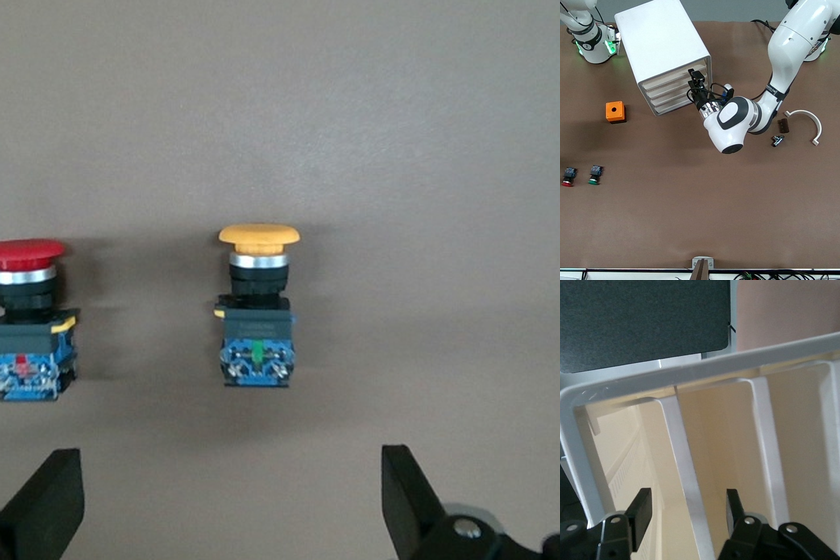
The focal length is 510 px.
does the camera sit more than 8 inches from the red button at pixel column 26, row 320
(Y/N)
Y
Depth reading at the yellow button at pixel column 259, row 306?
approximately 10.0 inches
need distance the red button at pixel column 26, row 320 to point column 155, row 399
approximately 3.1 inches
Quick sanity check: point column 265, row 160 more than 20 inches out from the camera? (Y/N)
N
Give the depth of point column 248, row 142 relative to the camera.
approximately 10.3 inches
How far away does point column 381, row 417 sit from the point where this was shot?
approximately 11.4 inches
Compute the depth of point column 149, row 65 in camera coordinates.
approximately 10.0 inches
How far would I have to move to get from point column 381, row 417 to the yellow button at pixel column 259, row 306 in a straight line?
approximately 3.9 inches
